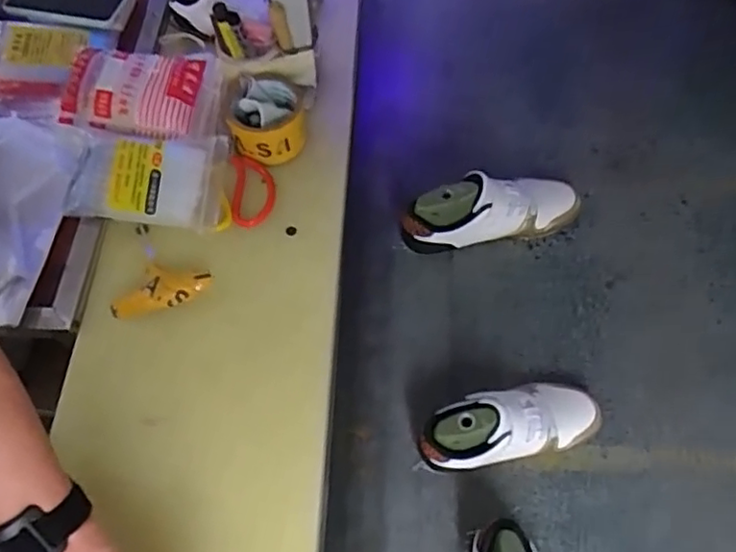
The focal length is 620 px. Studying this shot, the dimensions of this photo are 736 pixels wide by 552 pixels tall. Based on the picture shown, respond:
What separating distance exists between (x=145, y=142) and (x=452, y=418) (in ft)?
1.45

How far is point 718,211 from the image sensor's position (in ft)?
2.52

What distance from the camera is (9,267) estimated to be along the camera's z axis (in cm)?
63.1

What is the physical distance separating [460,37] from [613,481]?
60.0 cm

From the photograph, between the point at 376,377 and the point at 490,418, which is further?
the point at 376,377

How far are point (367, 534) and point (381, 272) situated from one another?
291 millimetres

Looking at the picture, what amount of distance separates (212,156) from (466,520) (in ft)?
1.56

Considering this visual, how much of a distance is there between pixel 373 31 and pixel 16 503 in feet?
2.44

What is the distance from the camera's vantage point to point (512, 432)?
1.927ft

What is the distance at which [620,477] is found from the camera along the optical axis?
2.067 ft

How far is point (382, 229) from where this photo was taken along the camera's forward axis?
756mm

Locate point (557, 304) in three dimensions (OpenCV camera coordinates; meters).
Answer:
(0.216, 0.032, 0.712)

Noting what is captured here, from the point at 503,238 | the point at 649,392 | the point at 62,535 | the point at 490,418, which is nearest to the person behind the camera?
the point at 62,535

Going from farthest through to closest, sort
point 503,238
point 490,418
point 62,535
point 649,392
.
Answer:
point 503,238 > point 649,392 > point 490,418 > point 62,535

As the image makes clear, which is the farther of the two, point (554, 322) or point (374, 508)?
point (554, 322)

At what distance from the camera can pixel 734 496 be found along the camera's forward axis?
609 millimetres

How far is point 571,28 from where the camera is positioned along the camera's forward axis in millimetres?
969

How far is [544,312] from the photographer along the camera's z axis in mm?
711

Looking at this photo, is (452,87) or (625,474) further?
(452,87)

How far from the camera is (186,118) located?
2.356 feet

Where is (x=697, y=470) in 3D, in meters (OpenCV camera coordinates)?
(0.329, 0.195, 0.625)

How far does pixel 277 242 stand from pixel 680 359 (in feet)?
1.51

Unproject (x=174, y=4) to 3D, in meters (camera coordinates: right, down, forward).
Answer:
(-0.250, -0.350, 0.806)
